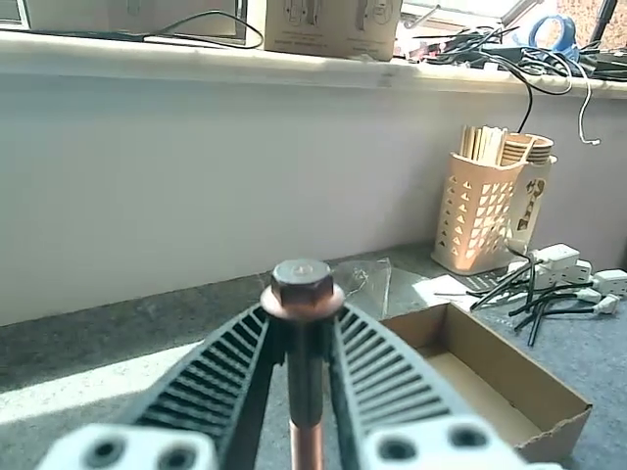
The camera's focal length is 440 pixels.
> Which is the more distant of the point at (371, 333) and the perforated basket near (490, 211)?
perforated basket near (490, 211)
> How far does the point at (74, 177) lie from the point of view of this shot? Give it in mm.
428
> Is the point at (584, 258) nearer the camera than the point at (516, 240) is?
No.
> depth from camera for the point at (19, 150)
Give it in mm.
396
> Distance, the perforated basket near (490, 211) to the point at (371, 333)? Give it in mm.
563
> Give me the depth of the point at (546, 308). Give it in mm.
554
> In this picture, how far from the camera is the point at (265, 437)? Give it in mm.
338
